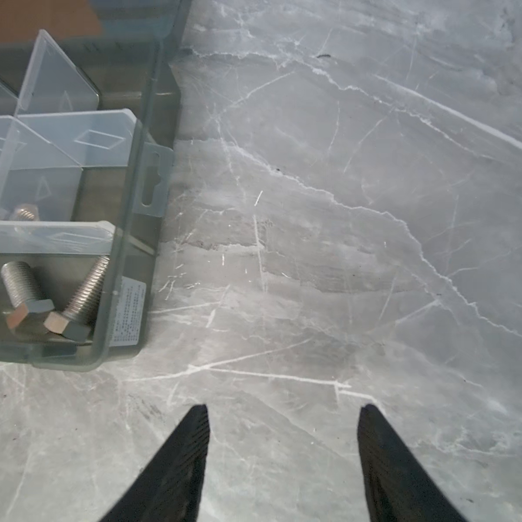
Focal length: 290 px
### I need the approach-axis distance from the fingertips to the silver threaded hex-head screw located at (70, 323).
A. 1.6 inches
B. 5.4 inches
C. 3.0 inches
C

### Does the silver threaded hex-head screw located at (70, 323) lie on the left-hand or right-hand side of the gripper?
A. left
B. right
A

